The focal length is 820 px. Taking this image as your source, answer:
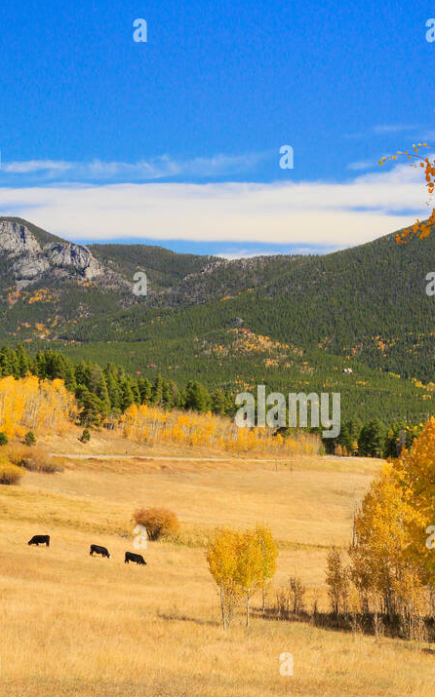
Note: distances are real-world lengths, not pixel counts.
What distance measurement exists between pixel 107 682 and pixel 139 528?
42795 millimetres

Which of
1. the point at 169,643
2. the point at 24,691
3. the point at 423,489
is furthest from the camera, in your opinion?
the point at 169,643

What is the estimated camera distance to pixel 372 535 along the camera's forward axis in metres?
52.4

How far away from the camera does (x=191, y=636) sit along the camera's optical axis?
139ft

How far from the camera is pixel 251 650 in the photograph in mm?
40530

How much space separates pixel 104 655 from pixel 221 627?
11.4 meters

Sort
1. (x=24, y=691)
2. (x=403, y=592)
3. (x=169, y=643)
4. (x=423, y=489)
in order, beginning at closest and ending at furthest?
(x=423, y=489) → (x=24, y=691) → (x=169, y=643) → (x=403, y=592)

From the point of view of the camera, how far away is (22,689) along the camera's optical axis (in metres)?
30.0

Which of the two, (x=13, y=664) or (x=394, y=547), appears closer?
(x=13, y=664)

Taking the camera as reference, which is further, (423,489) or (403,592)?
(403,592)

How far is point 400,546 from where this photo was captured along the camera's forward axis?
49.9 meters

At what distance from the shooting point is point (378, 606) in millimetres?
57765

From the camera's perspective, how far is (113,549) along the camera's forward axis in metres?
74.9

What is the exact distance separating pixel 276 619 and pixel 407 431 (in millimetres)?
41087

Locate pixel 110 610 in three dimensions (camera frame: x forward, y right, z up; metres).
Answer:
(46.88, -6.24, -15.26)

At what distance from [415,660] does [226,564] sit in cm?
1205

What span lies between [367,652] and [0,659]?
19.7m

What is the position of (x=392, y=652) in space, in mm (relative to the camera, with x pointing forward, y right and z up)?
(43469, 9719, -16930)

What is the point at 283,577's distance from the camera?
2690 inches

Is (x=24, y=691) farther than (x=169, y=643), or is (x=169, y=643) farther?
(x=169, y=643)

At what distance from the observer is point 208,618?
48.3 metres

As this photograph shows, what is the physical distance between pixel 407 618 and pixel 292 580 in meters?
9.63

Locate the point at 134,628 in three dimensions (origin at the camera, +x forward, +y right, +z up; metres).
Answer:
(43.36, -4.55, -15.13)
